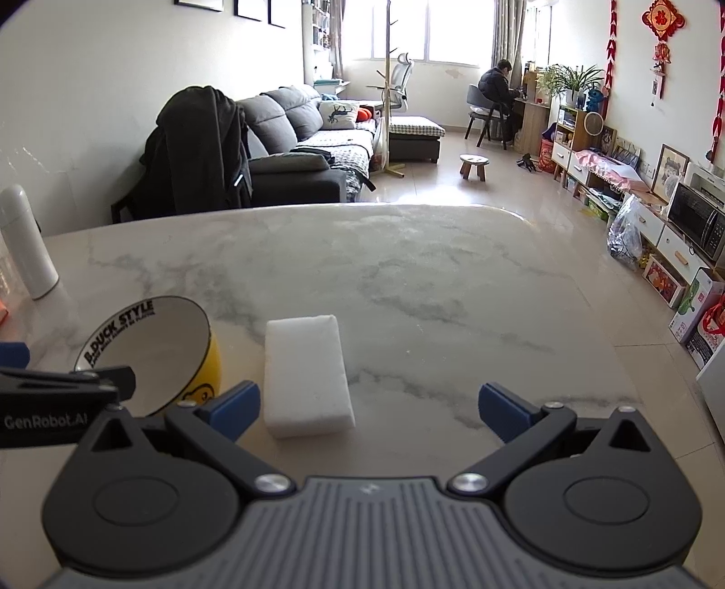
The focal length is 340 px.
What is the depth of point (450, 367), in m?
0.260
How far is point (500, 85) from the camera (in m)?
3.307
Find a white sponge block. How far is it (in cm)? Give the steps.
Position in the image: (306, 381)
Endpoints: (264, 380), (345, 372)
Size in the image = √((345 − 264)² + (380 − 372)²) = 81 px
True size ≈ 5.8 cm
Depth = focal length × true size / size in the image = 340 × 5.8 / 81 = 24.3 cm
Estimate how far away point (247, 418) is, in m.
0.106
